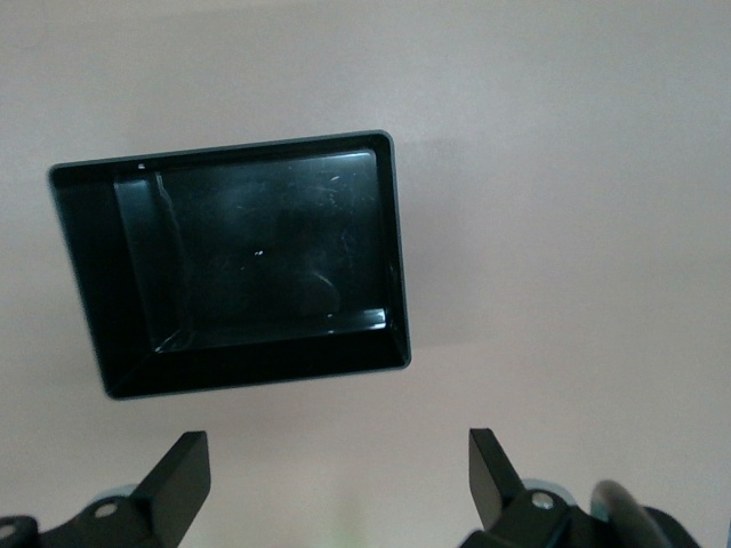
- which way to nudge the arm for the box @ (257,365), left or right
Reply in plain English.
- I'm going with left.
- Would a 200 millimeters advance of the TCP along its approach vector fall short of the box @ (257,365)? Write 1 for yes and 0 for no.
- 1
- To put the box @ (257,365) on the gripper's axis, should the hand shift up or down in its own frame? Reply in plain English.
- It's down.
